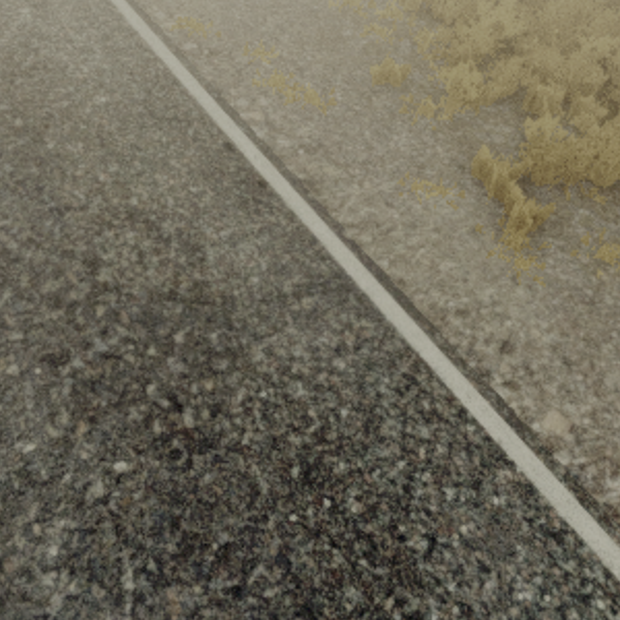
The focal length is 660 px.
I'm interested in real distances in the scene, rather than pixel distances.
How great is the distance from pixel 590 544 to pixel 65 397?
3243 millimetres

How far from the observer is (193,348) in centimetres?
463

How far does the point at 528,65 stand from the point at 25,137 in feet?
18.6

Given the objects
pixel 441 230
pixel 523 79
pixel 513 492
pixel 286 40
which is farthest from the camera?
pixel 286 40

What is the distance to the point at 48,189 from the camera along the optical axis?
211 inches

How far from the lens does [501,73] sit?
706 cm

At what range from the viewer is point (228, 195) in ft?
18.3

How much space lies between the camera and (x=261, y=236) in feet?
17.5

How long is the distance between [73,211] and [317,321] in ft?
6.94

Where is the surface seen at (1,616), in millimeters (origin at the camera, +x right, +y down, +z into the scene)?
(-1460, 1400, 3628)

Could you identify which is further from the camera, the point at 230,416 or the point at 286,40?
the point at 286,40

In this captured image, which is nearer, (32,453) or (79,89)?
(32,453)

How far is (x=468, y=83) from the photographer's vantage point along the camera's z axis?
21.4ft

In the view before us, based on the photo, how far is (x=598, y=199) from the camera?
6236mm

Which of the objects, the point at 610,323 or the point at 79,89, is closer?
the point at 610,323

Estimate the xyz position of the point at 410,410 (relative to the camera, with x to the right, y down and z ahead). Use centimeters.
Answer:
(67, 61, 455)

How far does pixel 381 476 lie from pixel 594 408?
5.75ft

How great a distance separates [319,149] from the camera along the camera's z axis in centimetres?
634

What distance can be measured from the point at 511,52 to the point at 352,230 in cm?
436

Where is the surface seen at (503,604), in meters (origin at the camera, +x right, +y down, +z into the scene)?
(1.05, 1.52, 3.91)

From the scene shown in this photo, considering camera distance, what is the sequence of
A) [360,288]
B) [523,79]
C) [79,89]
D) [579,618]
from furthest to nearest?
1. [523,79]
2. [79,89]
3. [360,288]
4. [579,618]

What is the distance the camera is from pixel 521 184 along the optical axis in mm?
6305

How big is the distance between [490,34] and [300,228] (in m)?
4.25
